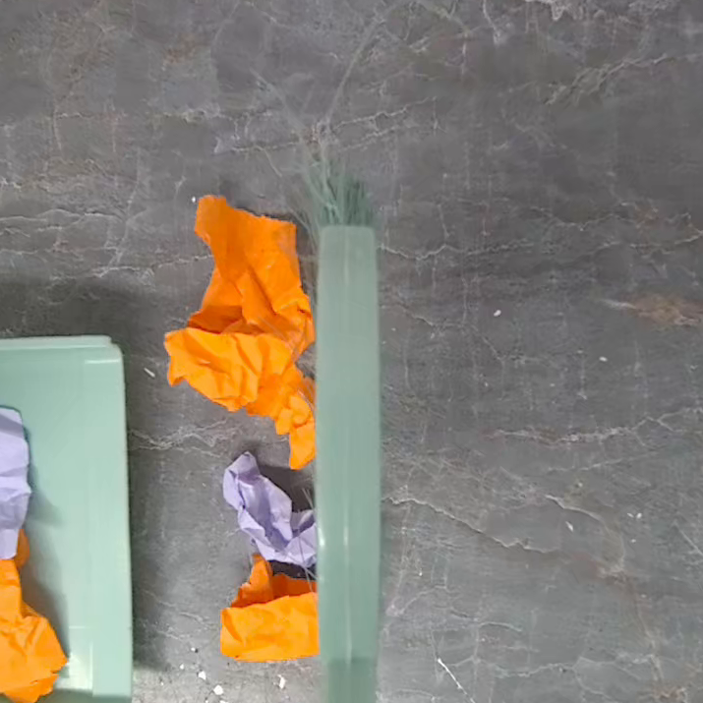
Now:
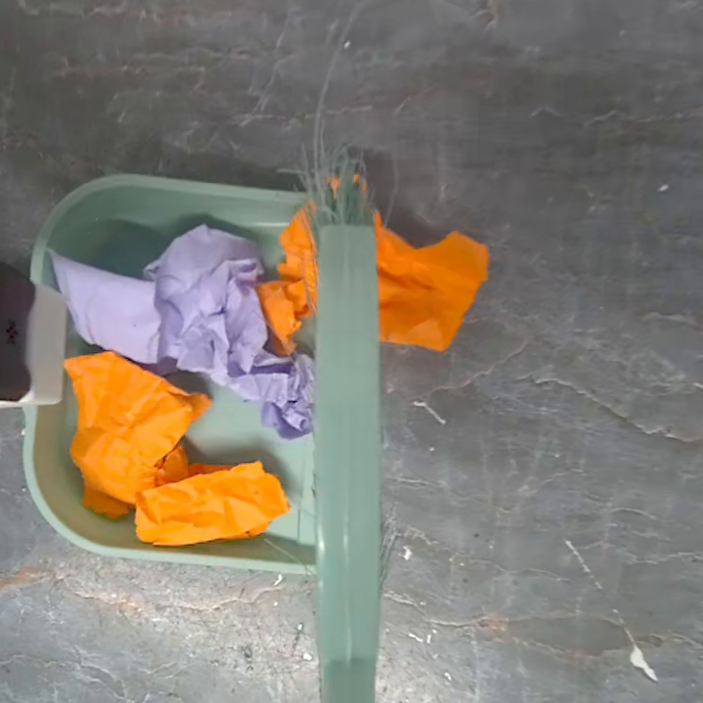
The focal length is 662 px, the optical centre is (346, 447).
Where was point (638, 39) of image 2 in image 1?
[461, 180]
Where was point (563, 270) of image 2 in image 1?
[411, 395]
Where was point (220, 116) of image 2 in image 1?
[79, 270]
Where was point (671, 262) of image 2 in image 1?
[512, 380]
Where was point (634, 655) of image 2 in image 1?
out of view
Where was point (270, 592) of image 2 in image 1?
out of view
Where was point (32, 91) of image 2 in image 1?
out of view
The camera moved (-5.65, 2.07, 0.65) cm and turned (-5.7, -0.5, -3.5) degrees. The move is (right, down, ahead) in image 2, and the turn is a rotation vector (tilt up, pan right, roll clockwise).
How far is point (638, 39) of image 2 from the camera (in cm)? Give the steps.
Same point in image 1: (461, 180)
Lens distortion: small, but non-square pixels can throw off triangulation
Depth by eye ≈ 25.7 cm
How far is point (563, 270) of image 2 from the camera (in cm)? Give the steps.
Same point in image 1: (411, 395)
Lens distortion: small, but non-square pixels can throw off triangulation
Depth by eye ≈ 26.8 cm
